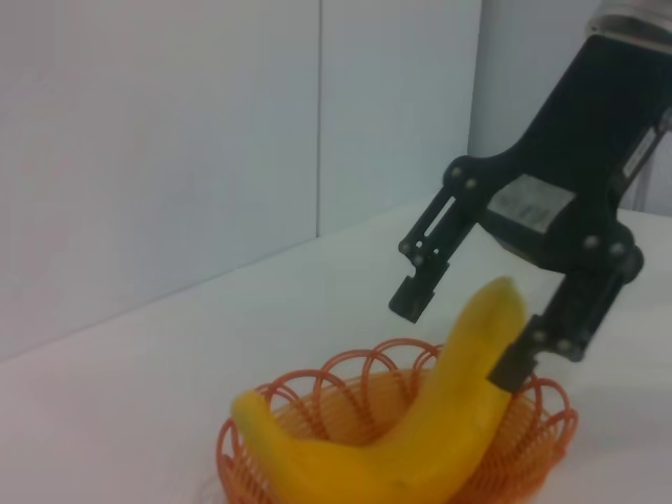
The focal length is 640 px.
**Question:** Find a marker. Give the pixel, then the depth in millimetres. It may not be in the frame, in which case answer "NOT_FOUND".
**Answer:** NOT_FOUND

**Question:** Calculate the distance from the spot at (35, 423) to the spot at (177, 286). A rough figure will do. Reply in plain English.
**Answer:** That's roughly 192 mm.

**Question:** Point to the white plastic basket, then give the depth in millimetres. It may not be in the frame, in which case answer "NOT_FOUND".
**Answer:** NOT_FOUND

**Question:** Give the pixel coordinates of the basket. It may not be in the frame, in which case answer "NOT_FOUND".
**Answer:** (546, 442)

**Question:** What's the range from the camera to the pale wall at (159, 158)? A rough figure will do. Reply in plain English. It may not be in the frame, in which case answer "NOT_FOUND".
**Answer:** Around 490 mm.

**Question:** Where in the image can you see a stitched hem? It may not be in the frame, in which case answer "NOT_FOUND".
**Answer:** NOT_FOUND

